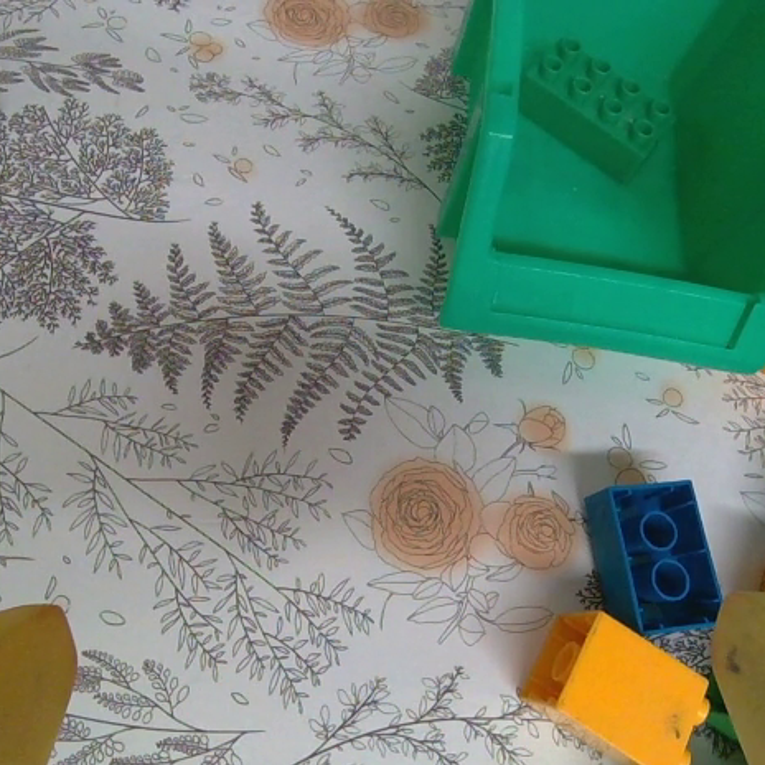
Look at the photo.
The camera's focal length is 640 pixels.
<question>Judging by the camera image, is 'the gripper is not to the left of the blue brick at (655, 564)' false or true?</question>
<answer>False</answer>
<question>If a scanner read this picture from top to bottom, which of the blue brick at (655, 564) or the green lego at (592, 107) would get scanned first?</question>
<answer>The green lego</answer>
<question>Which direction, right or left, would you tug the green lego at (592, 107) to get it farther from the middle of the image?</question>
<answer>Right</answer>
<question>For a grab at the centre of this view, which way would the grab be too far relative to the green lego at (592, 107), left or right?</question>
<answer>Left</answer>
